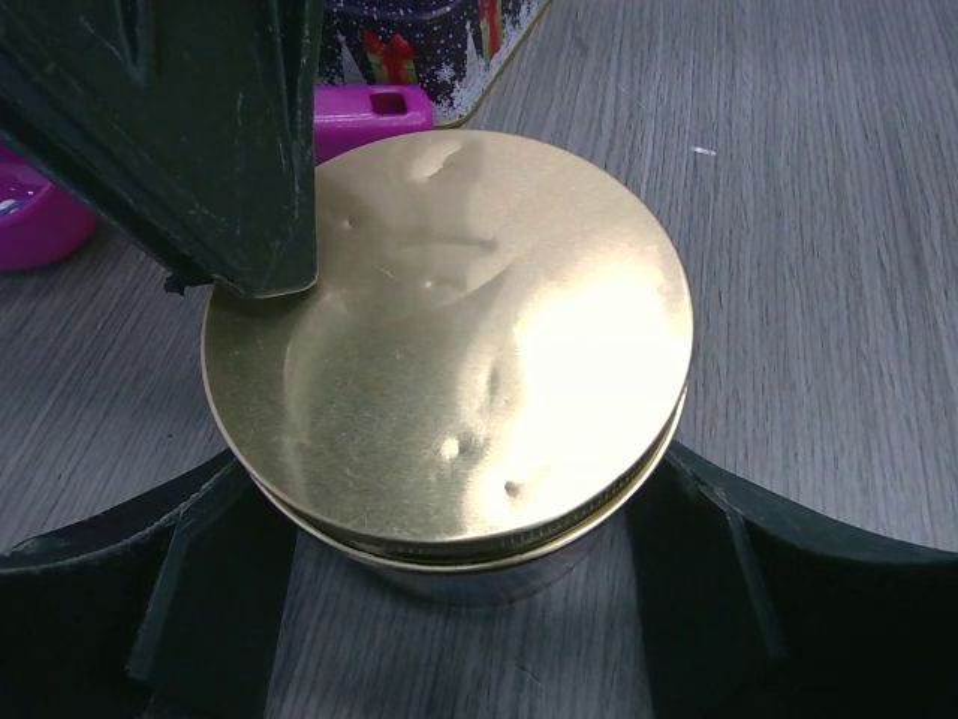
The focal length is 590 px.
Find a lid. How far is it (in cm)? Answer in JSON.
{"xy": [476, 367], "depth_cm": 9.0}
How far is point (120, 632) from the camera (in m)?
0.06
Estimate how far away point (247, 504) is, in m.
0.10
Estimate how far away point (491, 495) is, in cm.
8.1
